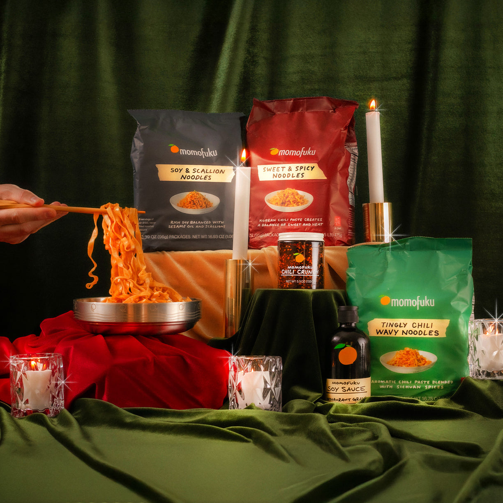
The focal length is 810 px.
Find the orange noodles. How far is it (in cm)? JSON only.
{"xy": [128, 260], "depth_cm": 133.0}
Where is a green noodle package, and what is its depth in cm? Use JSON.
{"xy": [414, 312], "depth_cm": 124.8}
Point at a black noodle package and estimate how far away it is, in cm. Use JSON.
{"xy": [185, 177], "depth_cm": 149.5}
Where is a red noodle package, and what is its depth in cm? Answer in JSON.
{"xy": [302, 169], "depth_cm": 145.9}
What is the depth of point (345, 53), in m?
1.694
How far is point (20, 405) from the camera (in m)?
1.129
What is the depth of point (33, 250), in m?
1.721
